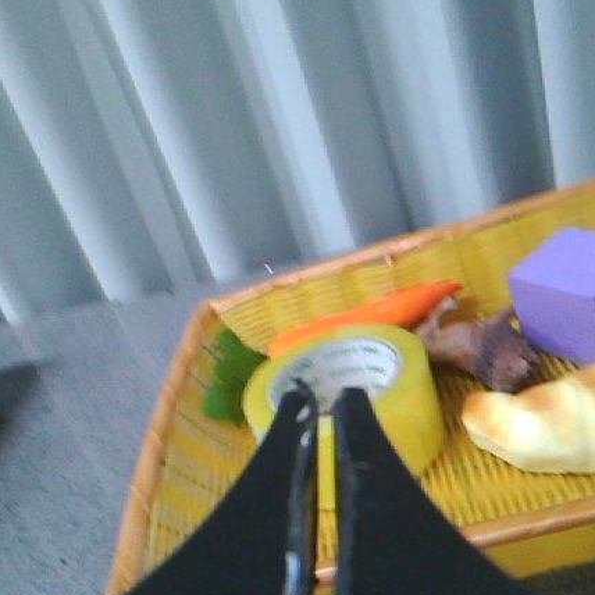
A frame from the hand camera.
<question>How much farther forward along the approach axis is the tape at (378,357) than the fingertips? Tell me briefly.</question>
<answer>That'd be 27 centimetres.</answer>
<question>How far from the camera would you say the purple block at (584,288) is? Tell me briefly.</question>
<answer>It's about 38 centimetres away.</answer>
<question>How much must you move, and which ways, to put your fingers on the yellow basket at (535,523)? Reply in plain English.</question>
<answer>8 centimetres to the right, 11 centimetres down and 10 centimetres forward from the fingertips.</answer>
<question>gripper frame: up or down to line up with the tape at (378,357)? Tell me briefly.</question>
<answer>Move down.</answer>
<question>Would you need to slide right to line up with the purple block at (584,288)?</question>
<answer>Yes.</answer>
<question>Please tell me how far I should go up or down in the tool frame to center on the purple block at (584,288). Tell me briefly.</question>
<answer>The gripper should go 8 centimetres down.</answer>
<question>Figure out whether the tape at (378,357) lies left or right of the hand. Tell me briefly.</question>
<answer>Right for the tape at (378,357).</answer>
